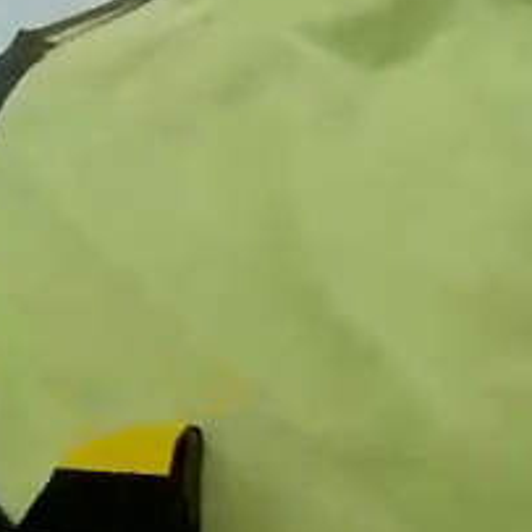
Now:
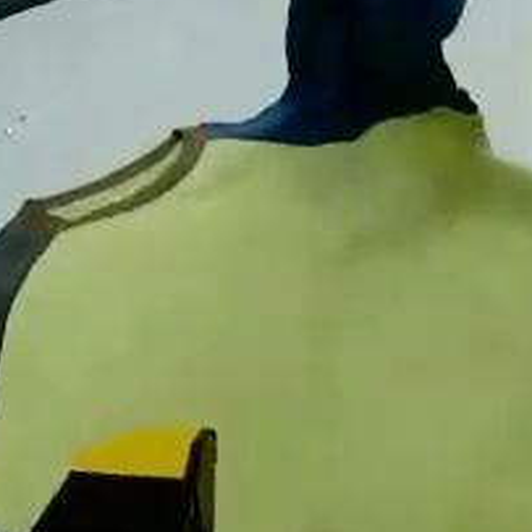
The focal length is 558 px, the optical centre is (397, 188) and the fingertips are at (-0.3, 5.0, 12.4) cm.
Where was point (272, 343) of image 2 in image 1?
[281, 132]
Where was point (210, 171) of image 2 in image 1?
out of view
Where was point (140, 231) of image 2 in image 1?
[135, 44]
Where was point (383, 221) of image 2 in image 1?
[401, 21]
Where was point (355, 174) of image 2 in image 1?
out of view
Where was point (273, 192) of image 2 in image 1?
out of view
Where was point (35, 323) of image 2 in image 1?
[20, 136]
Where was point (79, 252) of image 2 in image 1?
[70, 68]
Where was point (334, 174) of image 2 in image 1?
out of view
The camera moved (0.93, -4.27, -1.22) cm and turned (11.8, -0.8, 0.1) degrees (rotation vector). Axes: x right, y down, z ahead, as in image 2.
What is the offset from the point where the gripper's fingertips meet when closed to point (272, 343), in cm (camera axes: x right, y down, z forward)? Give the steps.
In image 1: (281, 132)
Lens distortion: too large to triangulate
Depth ~ 21.8 cm
Right of the camera ~ -5.1 cm
Down from the camera ~ 6.3 cm
From the fingertips = (right, down, depth) - fingertips = (-5.1, 6.3, 21.8) - (-0.3, 5.0, 12.4) = (-4.8, 1.3, 9.4) cm
Between the fingers? no
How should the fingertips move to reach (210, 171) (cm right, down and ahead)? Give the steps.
In image 1: out of view, so can't triangulate
Depth ~ 31.8 cm
Right of the camera ~ -11.1 cm
Down from the camera ~ -1.0 cm
From the fingertips = (right, down, depth) - fingertips = (-11.1, -1.0, 31.8) - (-0.3, 5.0, 12.4) = (-10.8, -6.0, 19.4) cm
Between the fingers? no
